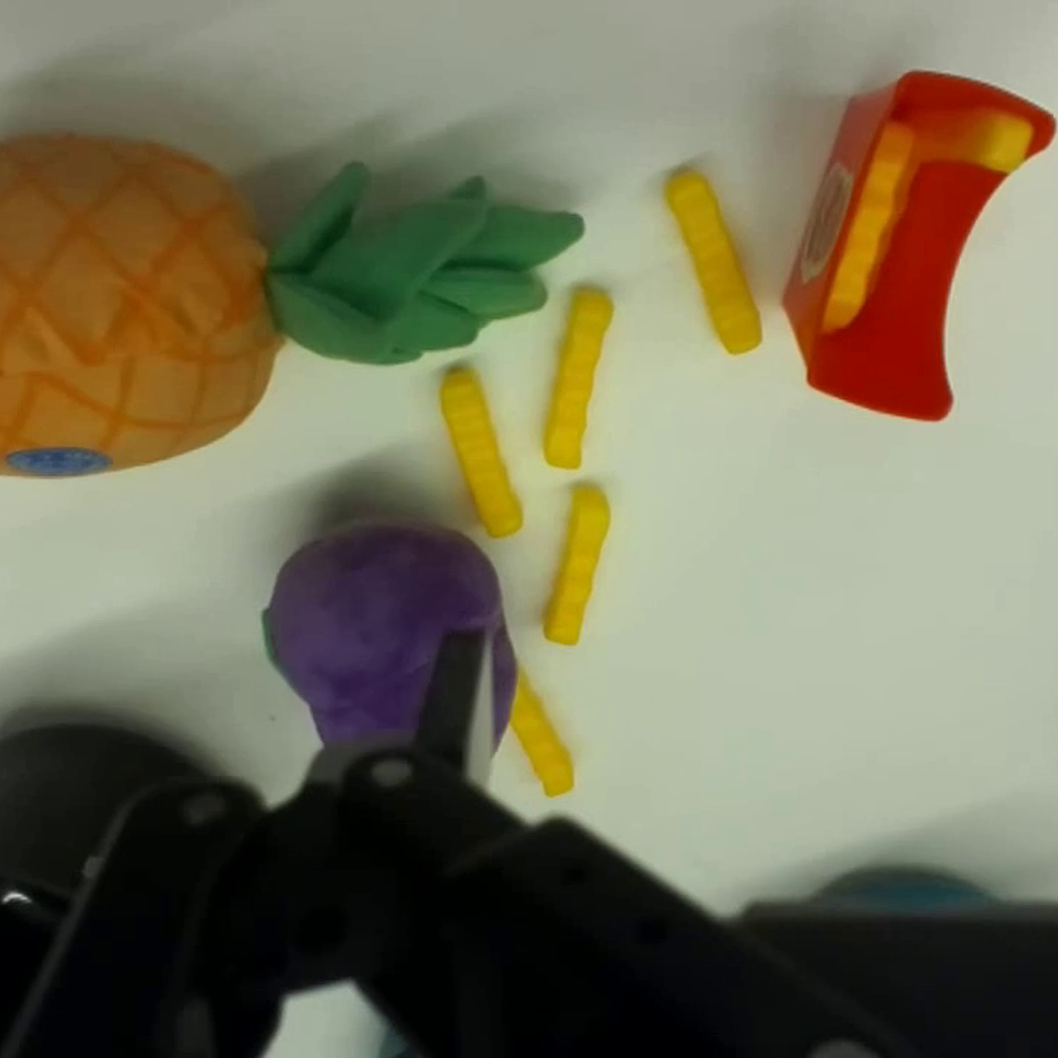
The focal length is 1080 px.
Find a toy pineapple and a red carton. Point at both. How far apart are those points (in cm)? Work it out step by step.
Toy pineapple: pixel (68, 301), depth ≈ 23.9 cm
Red carton: pixel (913, 344), depth ≈ 26.9 cm
Difference across the image ≈ 19.7 cm
Depth difference = 26.9 - 23.9 = 3.0 cm
Distance = √(difference across the image² + depth difference²) = √(19.7² + 3.0²) = 19.9 cm
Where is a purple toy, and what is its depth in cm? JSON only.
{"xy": [384, 603], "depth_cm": 29.8}
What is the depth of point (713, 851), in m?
0.408
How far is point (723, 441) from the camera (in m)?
0.337
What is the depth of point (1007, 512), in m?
0.351
